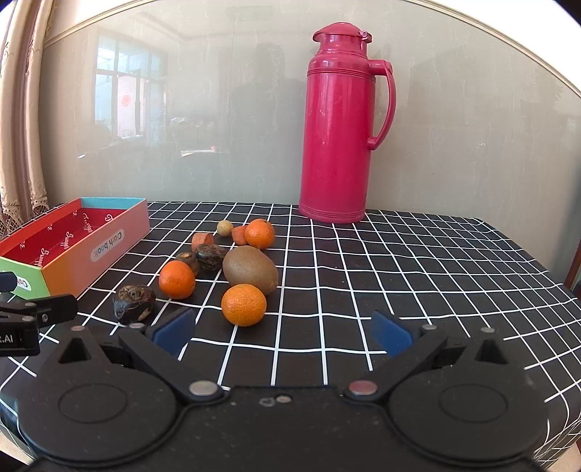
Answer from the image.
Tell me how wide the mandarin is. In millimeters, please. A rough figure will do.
Maybe 41 mm.

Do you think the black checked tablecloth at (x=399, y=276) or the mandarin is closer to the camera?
Pretty sure it's the mandarin.

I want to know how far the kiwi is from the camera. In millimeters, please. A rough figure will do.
The camera is 264 mm from the kiwi.

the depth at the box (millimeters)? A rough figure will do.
It's 235 mm away.

